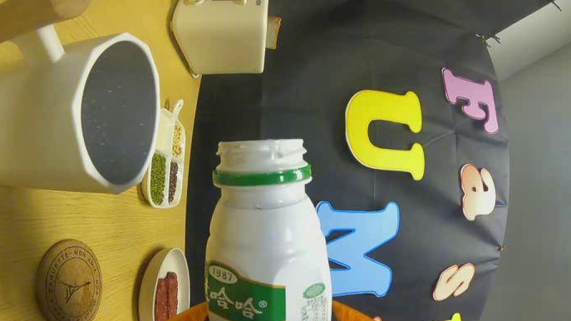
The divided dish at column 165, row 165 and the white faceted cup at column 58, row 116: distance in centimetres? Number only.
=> 31
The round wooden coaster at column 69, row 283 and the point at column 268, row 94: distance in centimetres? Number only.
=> 59
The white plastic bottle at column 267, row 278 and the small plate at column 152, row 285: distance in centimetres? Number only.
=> 26
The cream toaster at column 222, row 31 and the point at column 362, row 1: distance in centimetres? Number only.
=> 65
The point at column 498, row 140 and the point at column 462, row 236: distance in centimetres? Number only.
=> 41
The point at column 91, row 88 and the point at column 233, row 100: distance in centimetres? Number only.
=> 54
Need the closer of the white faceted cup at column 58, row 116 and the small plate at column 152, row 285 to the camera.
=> white faceted cup
